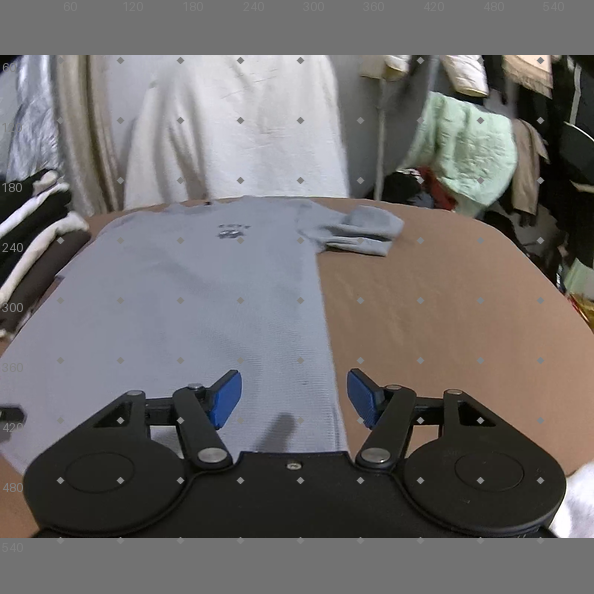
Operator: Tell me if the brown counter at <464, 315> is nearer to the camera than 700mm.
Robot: yes
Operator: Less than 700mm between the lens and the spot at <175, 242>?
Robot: yes
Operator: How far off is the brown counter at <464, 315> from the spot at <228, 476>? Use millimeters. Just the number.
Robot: 352
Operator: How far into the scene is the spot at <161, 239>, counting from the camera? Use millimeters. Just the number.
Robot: 464
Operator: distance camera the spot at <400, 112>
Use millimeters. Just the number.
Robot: 703
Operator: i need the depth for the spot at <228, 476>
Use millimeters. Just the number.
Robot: 49
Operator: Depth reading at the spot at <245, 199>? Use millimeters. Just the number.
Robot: 599
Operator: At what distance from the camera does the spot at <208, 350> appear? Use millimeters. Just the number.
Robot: 263
